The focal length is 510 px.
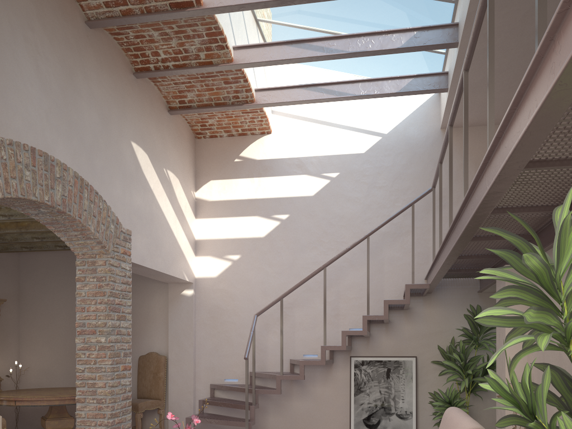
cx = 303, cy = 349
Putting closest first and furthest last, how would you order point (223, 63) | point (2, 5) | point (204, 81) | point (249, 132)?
point (2, 5)
point (223, 63)
point (204, 81)
point (249, 132)

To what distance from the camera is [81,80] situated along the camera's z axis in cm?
470

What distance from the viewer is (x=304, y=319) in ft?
23.6

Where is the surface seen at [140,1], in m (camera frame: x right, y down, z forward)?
(-1.47, -3.15, 4.57)

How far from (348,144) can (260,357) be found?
324 cm

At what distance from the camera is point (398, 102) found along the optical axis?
6.96m

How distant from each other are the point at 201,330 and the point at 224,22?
388 centimetres

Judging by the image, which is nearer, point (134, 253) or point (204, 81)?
point (134, 253)

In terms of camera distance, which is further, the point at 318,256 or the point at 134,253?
the point at 318,256

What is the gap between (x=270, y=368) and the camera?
7.27m

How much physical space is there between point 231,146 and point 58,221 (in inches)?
136

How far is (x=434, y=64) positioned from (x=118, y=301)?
188 inches

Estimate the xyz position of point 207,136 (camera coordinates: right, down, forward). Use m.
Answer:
(-1.40, -3.11, 7.39)

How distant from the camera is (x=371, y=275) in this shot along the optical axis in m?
7.03

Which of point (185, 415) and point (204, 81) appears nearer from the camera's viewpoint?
point (204, 81)

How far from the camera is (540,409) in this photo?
2.08 meters

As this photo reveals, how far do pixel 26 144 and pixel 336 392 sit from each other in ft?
15.3

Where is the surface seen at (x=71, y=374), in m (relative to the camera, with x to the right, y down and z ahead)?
(-3.57, 0.38, 7.80)

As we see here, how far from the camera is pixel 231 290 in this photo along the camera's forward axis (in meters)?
7.37

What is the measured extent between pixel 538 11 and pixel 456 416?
5.40 feet

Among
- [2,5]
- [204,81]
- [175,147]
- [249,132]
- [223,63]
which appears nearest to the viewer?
[2,5]

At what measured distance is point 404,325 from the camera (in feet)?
22.8

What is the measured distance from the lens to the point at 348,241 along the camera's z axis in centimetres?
708
